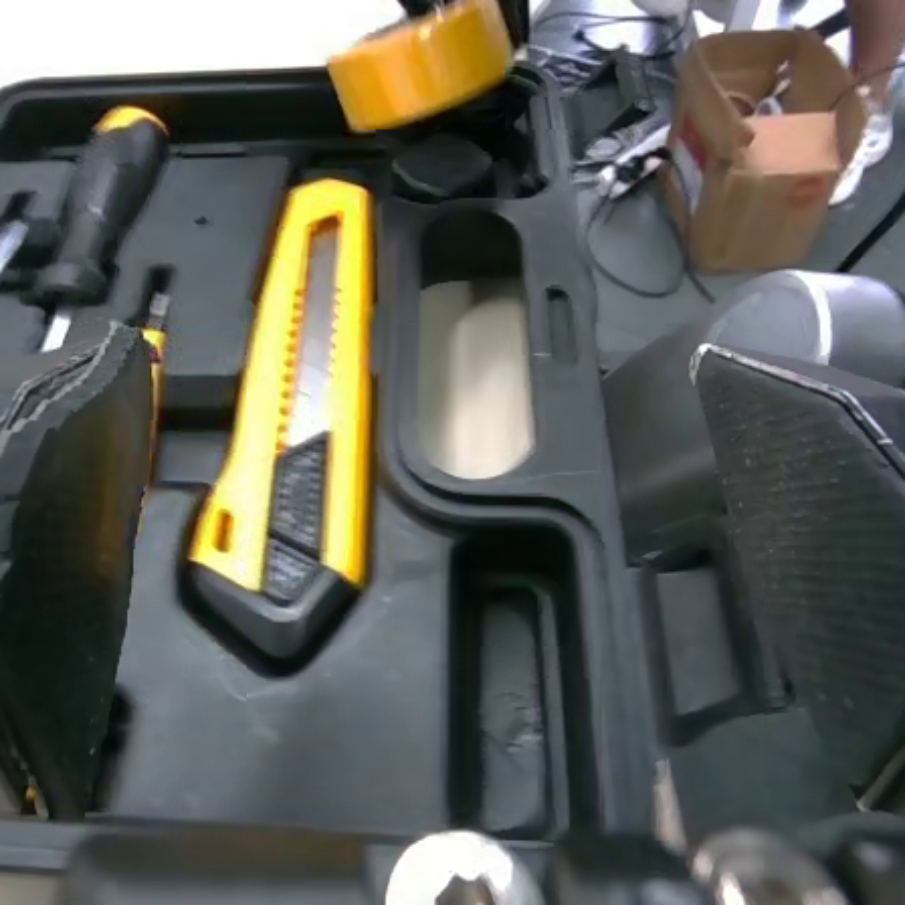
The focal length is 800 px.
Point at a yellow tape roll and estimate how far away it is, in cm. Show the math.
Location: (437, 61)
Edge pixels: (342, 103), (505, 29)
Apparent size = sqrt((505 - 342)**2 + (103 - 29)**2) = 179 px
Physical size ~ 4.8 cm
Depth = focal length * physical size / apparent size = 800 * 4.8 / 179 = 21.5 cm
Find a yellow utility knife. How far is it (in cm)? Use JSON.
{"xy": [279, 550], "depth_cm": 16.5}
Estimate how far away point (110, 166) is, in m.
0.238
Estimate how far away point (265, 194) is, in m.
0.233
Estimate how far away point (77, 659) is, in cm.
7.0
